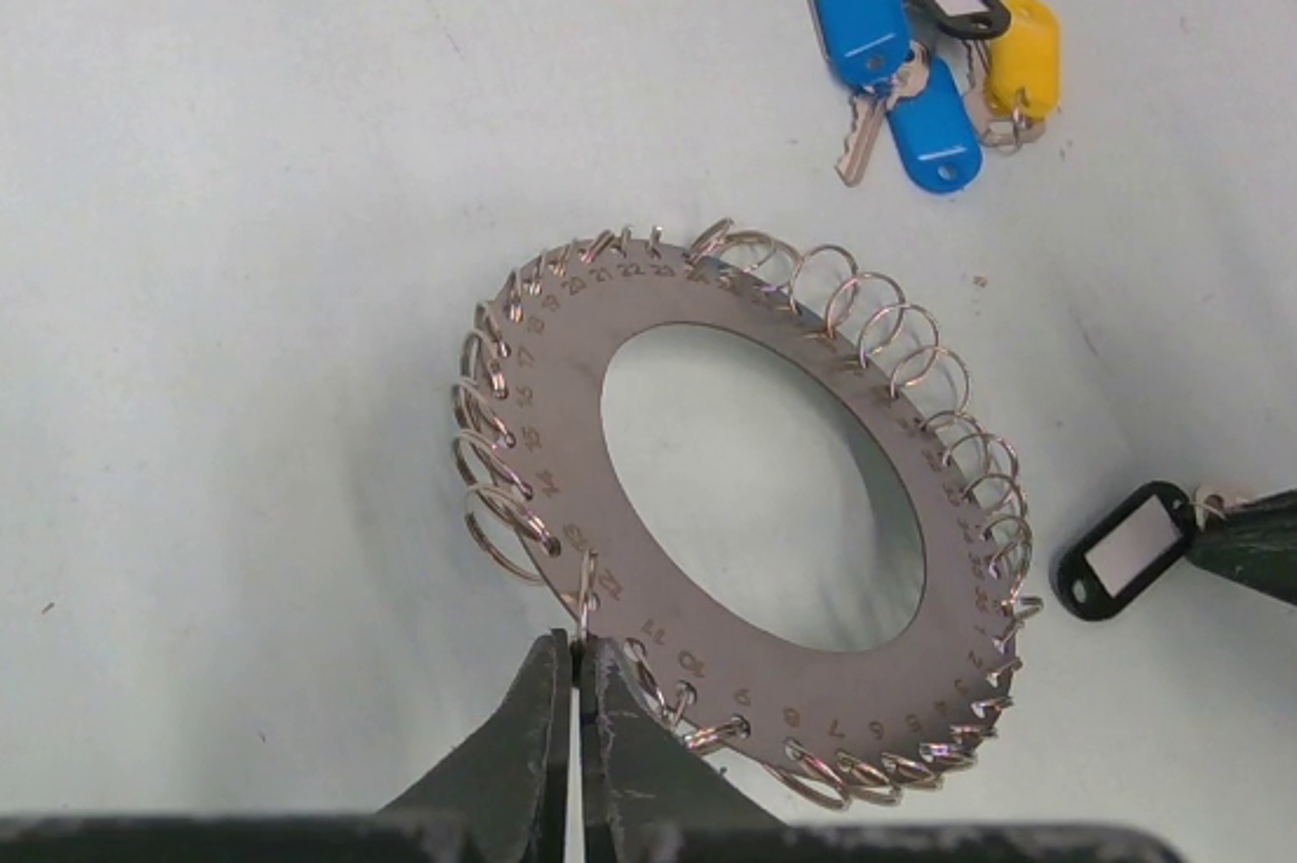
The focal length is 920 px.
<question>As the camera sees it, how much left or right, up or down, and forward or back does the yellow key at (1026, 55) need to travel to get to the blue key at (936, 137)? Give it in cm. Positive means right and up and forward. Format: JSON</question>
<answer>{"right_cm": -3.2, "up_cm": -3.0, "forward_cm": -1.1}</answer>
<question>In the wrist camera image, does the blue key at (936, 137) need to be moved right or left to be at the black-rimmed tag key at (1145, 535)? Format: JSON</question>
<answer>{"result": "right"}</answer>
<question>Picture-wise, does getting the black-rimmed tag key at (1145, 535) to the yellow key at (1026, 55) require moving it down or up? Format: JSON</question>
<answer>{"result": "up"}</answer>
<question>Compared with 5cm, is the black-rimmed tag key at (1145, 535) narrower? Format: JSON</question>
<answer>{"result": true}</answer>
